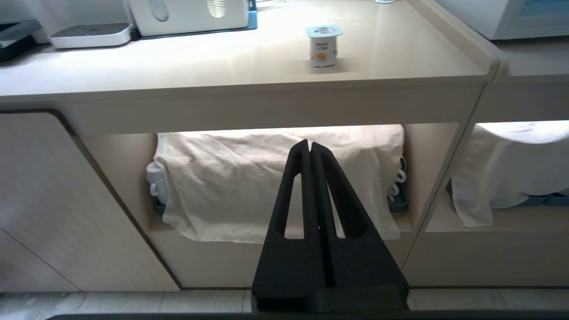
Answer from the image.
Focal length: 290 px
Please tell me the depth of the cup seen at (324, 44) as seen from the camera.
524mm
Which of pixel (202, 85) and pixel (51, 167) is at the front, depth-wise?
pixel (202, 85)
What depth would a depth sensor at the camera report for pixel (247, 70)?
562mm
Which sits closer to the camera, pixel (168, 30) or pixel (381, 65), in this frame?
pixel (381, 65)
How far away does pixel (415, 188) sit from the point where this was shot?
812mm
